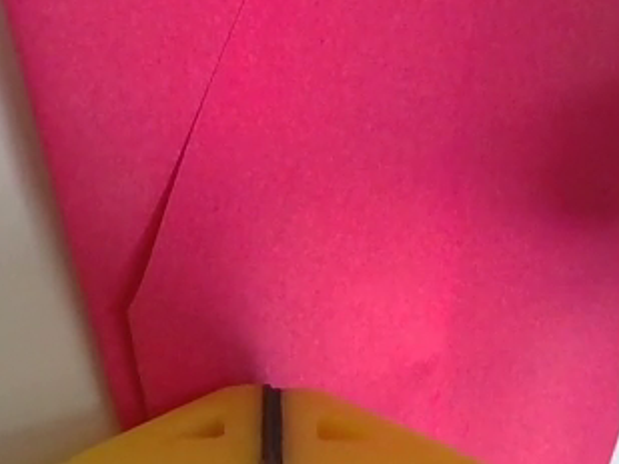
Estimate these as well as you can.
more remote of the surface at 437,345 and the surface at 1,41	The surface at 437,345
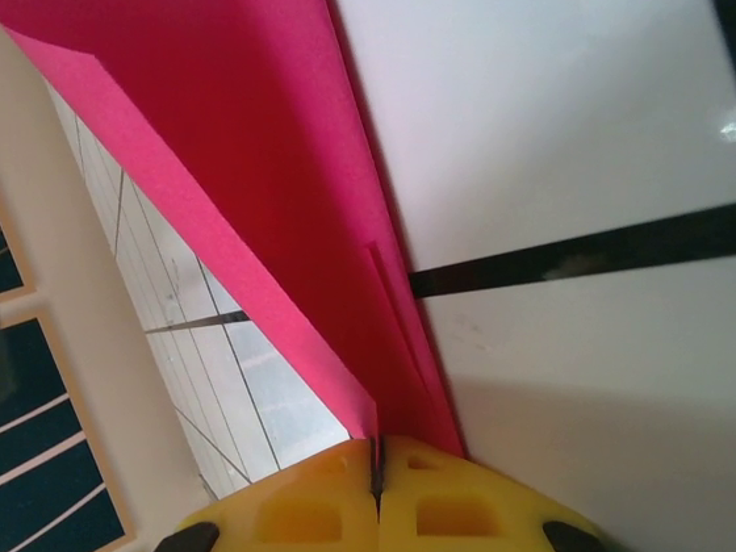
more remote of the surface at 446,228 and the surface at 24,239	The surface at 24,239
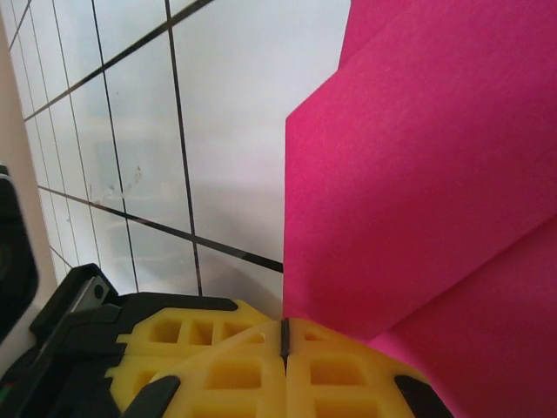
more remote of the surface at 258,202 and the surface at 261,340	The surface at 258,202
